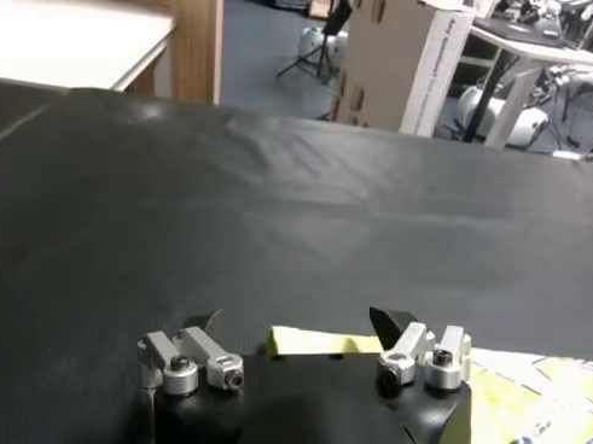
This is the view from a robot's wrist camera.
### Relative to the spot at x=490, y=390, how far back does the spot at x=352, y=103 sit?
About 137.3 cm

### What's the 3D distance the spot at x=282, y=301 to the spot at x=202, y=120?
About 28.2 cm

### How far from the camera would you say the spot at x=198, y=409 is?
About 13.9 cm

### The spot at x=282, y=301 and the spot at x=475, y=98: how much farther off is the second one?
About 249.6 cm

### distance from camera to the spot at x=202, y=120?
About 46.4 cm

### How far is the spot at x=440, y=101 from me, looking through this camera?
About 115.5 cm

